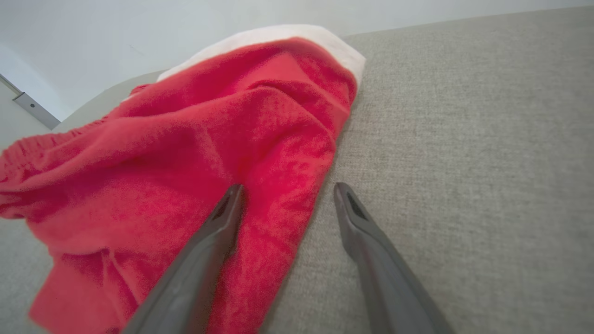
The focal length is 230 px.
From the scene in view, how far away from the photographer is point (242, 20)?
1.361 ft

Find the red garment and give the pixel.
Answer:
(209, 152)

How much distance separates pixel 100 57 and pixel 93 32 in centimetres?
6.7

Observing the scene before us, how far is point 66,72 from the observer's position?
25.32 inches

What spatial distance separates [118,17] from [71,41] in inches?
8.32

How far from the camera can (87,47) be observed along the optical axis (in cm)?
55.8

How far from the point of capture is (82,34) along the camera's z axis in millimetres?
530

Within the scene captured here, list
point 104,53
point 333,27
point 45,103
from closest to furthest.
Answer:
1. point 333,27
2. point 104,53
3. point 45,103

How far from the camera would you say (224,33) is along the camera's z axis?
1.453ft

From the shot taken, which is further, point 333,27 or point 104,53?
point 104,53

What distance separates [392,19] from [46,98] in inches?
42.38

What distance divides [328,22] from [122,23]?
0.463 meters

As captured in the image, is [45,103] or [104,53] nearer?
[104,53]

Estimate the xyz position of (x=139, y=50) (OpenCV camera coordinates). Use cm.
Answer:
(-37.6, -32.0, 52.7)

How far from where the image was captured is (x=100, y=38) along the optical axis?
526 millimetres

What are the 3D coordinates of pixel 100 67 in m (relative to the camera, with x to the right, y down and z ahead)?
(-0.537, -0.321, 0.597)

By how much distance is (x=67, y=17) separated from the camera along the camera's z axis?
1.654 feet

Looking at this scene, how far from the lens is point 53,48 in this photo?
585 mm
